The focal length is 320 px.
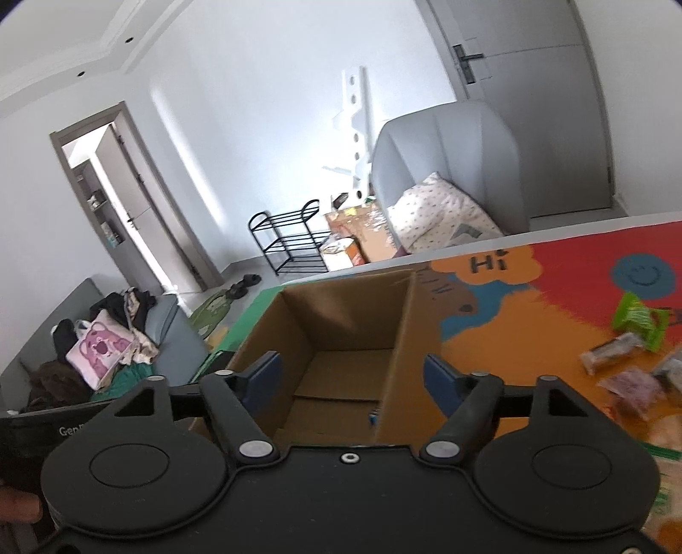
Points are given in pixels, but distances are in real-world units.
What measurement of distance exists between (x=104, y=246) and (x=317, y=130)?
1813 mm

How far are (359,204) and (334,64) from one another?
896 mm

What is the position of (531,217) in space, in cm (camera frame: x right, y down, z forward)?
(112.8, -39.6, 173.3)

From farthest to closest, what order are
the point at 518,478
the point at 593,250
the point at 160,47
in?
the point at 160,47 > the point at 593,250 > the point at 518,478

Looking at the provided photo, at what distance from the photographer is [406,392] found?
205 mm

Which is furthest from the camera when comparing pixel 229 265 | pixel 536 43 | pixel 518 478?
pixel 229 265

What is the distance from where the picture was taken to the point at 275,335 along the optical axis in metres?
0.326

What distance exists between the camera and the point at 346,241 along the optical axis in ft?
6.077

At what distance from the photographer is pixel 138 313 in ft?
4.841

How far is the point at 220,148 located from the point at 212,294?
1.330 metres

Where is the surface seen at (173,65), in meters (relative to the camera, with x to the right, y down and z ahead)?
(-1.409, -1.714, 1.802)

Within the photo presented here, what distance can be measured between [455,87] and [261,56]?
1235mm

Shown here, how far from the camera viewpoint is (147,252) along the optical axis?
3.212m

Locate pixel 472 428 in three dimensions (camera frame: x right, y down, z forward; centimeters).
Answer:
(2.8, 3.4, 6.4)

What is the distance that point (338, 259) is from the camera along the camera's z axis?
1841mm

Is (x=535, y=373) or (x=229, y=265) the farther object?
(x=229, y=265)

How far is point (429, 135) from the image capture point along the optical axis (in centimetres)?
90.5

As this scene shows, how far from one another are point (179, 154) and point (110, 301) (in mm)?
1507

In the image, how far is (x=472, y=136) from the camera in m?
0.830

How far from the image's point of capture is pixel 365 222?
1.806 metres

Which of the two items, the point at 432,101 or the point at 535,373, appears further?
the point at 432,101

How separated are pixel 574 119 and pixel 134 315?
2.676 meters
